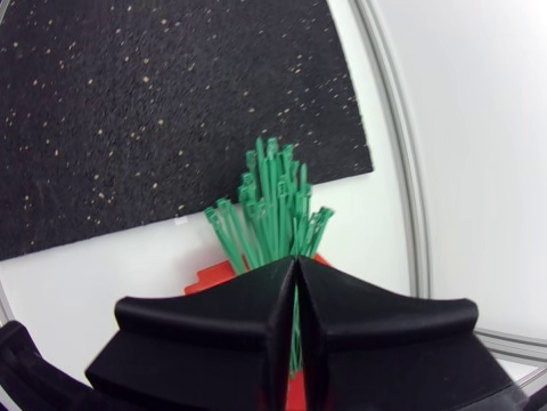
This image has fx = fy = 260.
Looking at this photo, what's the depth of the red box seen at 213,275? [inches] 9.6in
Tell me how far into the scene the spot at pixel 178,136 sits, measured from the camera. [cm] 27.3cm
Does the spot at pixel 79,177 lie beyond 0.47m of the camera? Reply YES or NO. NO
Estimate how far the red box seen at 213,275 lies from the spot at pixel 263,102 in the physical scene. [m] 0.222m
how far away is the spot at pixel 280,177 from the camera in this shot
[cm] 23.3cm
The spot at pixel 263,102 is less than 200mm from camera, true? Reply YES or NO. NO
